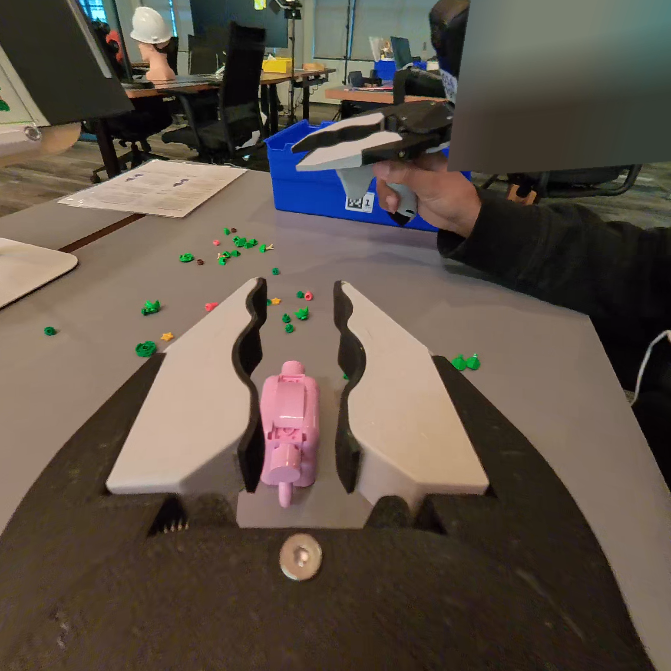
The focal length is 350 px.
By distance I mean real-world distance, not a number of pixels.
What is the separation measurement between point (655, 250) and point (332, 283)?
1.030 ft

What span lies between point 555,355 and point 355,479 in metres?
0.31

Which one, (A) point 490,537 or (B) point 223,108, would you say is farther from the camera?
(B) point 223,108

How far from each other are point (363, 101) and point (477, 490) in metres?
1.99

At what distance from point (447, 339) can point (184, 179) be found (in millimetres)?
580

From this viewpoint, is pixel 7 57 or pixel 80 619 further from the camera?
pixel 7 57

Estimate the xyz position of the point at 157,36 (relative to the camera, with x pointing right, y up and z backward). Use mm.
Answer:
(-1159, 1934, -2074)

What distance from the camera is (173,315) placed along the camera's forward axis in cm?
32.2

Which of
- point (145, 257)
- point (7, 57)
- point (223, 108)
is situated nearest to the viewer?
point (7, 57)

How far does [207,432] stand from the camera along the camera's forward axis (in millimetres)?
72

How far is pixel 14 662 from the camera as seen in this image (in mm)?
40

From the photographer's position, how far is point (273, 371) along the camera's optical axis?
0.28 metres

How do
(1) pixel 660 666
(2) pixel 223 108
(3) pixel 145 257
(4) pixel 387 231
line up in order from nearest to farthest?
(1) pixel 660 666
(3) pixel 145 257
(4) pixel 387 231
(2) pixel 223 108

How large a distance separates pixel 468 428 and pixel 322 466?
16.2 cm

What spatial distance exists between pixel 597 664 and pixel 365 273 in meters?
0.38

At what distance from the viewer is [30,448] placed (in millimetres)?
210

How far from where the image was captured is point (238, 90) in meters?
1.96

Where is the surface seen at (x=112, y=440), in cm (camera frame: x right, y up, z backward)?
(-4.6, -2.1, -6.8)

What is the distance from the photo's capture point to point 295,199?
20.76 inches

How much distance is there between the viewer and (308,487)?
0.21 metres

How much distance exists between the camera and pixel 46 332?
28.3 centimetres

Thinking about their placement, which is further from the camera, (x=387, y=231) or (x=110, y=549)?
(x=387, y=231)

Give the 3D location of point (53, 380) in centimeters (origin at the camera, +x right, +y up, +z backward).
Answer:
(-21.6, -3.4, -25.1)
